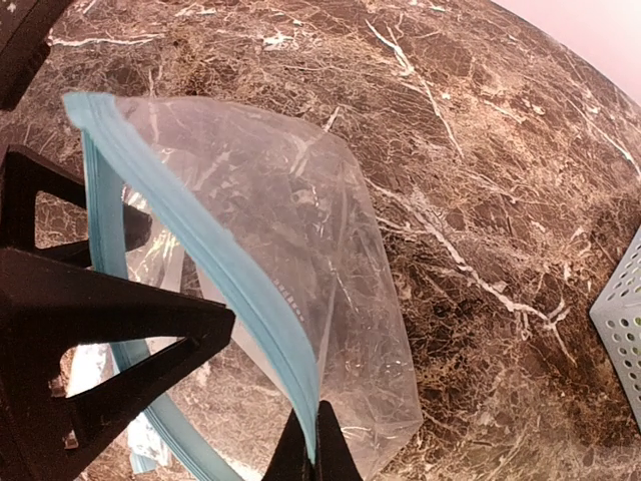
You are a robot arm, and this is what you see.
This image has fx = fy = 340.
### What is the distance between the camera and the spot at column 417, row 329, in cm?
21.3cm

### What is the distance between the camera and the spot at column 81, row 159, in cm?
23.4cm

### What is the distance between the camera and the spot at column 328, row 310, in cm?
20.9cm

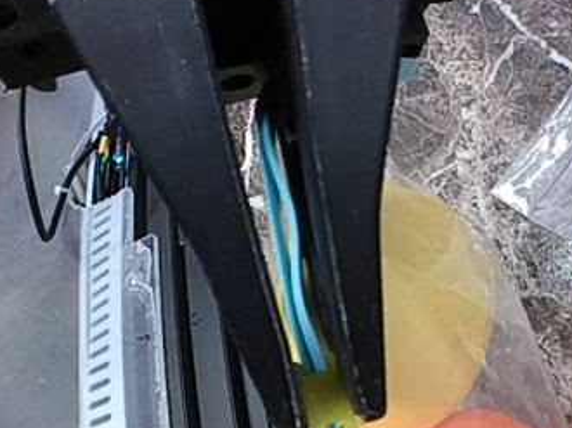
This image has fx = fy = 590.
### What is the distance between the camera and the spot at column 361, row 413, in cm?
9.0cm

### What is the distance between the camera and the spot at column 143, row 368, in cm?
31.5cm

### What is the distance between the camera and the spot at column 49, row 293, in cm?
39.7cm

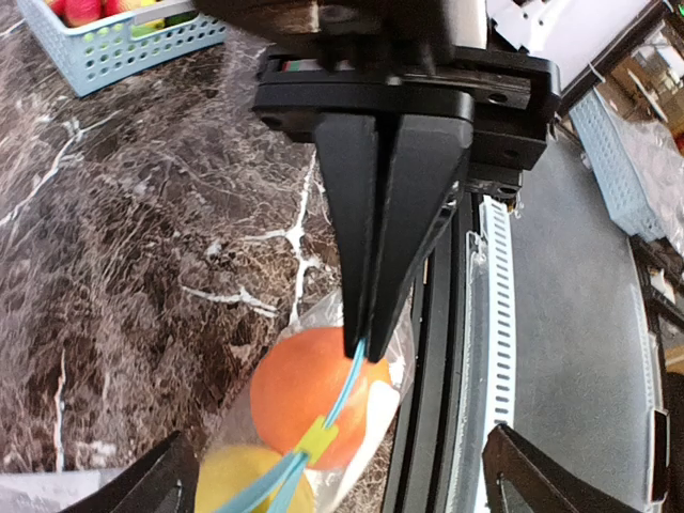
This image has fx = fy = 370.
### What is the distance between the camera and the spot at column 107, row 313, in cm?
21.4cm

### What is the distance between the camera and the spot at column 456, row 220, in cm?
37.8cm

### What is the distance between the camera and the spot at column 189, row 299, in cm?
24.1cm

